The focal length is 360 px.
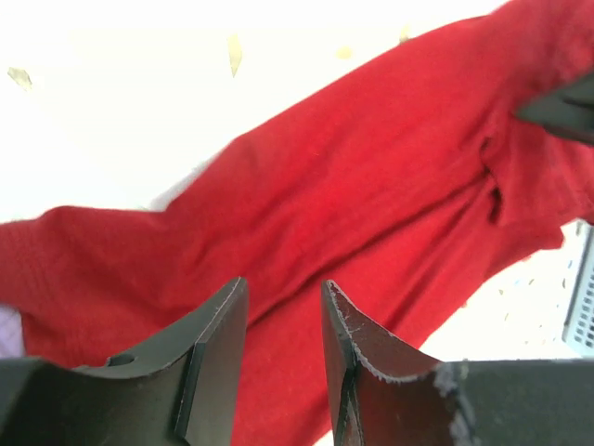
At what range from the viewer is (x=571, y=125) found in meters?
0.280

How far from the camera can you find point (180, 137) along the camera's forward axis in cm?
19.8

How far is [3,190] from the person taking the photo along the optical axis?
16.4 cm

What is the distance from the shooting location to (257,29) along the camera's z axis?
208 millimetres

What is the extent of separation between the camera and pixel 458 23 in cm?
28.1

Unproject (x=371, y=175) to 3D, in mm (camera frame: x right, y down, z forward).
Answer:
(50, -37, 261)

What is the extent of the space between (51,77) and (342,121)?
16.1 cm

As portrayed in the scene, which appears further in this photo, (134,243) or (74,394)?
(134,243)

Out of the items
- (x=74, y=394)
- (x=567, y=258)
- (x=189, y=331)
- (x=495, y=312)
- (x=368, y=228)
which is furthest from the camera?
(x=567, y=258)

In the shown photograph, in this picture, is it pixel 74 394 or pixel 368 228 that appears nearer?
pixel 74 394

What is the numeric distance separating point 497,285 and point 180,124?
0.352 meters

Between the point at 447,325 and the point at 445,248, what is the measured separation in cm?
9.0

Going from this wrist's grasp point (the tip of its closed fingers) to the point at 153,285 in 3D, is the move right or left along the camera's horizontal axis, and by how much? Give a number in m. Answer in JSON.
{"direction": "left", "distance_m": 0.074}

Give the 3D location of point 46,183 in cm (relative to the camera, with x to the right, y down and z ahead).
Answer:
(-12.3, -2.0, 17.2)

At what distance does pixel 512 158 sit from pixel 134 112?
0.315 m

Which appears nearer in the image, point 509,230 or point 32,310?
point 32,310

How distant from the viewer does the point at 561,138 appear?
1.131 feet

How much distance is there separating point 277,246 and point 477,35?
235 mm

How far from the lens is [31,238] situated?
165 millimetres

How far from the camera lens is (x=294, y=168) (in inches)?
9.06

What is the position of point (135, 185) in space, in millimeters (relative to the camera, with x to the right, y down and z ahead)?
(-89, -22, 191)

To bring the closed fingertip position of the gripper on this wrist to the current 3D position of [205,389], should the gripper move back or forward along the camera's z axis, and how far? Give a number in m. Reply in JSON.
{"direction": "back", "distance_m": 0.069}

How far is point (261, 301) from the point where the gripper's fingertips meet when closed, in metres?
0.090

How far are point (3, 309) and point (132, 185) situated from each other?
3.15 inches

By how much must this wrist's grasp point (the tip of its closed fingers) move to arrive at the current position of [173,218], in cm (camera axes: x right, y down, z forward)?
(-6.3, -2.8, 5.0)

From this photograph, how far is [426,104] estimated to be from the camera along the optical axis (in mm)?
276

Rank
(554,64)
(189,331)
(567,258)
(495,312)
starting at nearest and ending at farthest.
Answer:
(189,331) < (554,64) < (495,312) < (567,258)
